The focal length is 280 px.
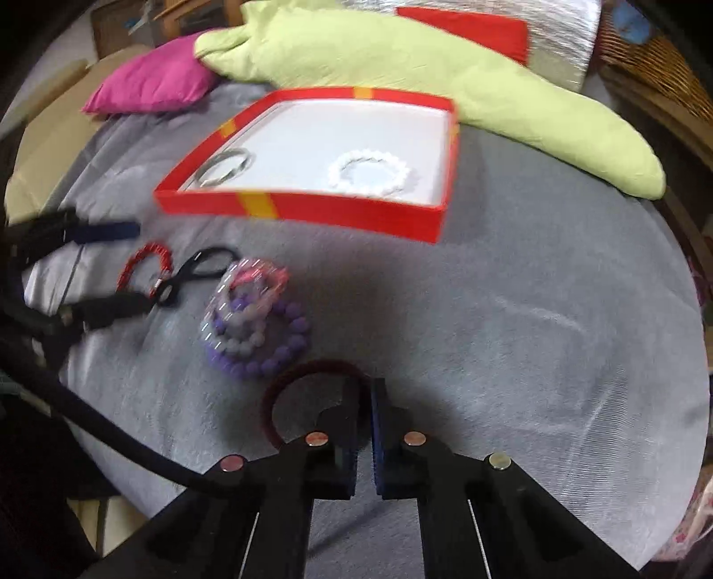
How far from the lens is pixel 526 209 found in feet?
0.656

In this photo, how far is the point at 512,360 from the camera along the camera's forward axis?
0.445 feet

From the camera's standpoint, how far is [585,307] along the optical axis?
152 mm

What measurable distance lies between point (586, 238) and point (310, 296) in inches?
10.04

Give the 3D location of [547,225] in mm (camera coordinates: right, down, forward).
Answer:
(164, -78, 192)

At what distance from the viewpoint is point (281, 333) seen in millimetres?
145

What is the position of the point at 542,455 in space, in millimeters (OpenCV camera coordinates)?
(98, 77, 110)

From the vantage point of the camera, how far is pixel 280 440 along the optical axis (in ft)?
0.390

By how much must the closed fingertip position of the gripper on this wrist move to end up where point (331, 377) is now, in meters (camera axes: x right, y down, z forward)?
(-0.016, -0.004, 0.005)

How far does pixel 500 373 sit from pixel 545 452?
5.5cm

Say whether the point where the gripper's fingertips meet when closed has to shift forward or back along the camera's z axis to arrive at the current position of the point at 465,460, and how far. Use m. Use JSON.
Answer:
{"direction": "back", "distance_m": 0.057}

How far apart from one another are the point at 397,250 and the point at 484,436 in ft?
0.399

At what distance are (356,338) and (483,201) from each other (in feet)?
0.527

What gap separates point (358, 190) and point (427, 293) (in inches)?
3.90

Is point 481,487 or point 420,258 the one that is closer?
point 481,487

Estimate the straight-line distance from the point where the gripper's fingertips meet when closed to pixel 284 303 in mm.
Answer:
65

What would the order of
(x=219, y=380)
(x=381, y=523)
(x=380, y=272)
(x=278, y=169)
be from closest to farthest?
(x=381, y=523), (x=219, y=380), (x=380, y=272), (x=278, y=169)

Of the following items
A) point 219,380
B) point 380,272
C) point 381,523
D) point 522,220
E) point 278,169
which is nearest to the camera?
point 381,523

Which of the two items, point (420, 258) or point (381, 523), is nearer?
point (381, 523)

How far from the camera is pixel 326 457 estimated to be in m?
0.076

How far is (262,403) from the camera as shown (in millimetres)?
128

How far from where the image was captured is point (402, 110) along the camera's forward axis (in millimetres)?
289

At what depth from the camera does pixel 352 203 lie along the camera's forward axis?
0.554 ft

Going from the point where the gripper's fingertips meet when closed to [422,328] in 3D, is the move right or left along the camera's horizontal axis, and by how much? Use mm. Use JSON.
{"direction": "right", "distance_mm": 32}

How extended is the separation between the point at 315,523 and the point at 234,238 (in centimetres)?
19.0

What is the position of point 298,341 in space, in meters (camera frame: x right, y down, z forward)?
(-0.032, 0.015, 0.139)

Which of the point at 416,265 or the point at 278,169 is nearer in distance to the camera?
the point at 416,265
